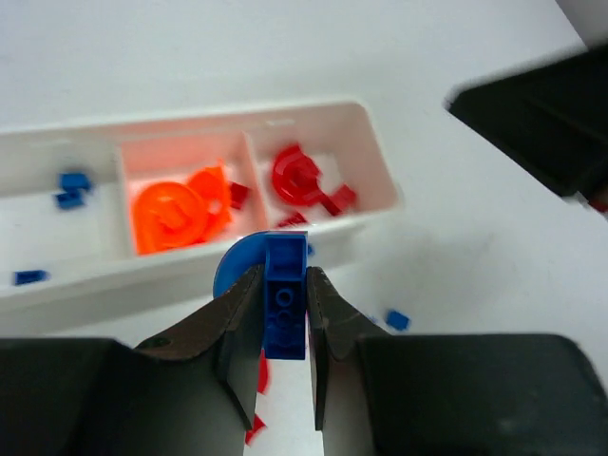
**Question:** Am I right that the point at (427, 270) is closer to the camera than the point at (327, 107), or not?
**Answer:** No

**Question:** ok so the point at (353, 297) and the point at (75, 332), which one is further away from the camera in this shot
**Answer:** The point at (353, 297)

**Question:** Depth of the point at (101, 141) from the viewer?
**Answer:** Approximately 23.3 centimetres

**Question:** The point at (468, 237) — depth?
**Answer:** Approximately 33.4 centimetres

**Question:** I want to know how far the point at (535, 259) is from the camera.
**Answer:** Approximately 34.4 centimetres

